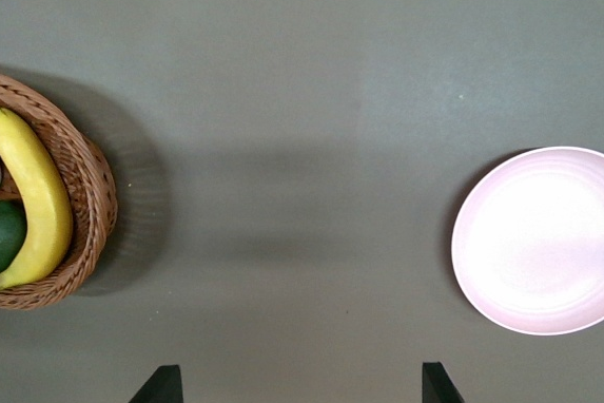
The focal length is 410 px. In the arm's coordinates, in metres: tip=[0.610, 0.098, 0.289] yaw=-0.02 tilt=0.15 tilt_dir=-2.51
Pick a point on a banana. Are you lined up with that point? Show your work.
Banana: at (23, 154)
Going straight down, the gripper lands at: (349, 220)
Gap right in the picture ≈ -0.331 m
Gap up in the picture ≈ 0.076 m
Picture right, in the arm's axes = (cos(yaw), sin(yaw)) = (cos(-0.02), sin(-0.02)) = (1.000, -0.020)
Picture up, in the arm's axes = (-sin(yaw), cos(yaw)) = (0.020, 1.000)
Move = gap right * picture right + gap up * picture up = -0.331 * (1.000, -0.020) + 0.076 * (0.020, 1.000) = (-0.329, 0.083) m
Target = tip + move = (0.610, 0.098) + (-0.329, 0.083) = (0.281, 0.181) m
Distance to move = sqrt((-0.329)^2 + 0.083^2) = 0.339 m
Lined up (within 0.02 m)? 0.339 >= 0.02, so no
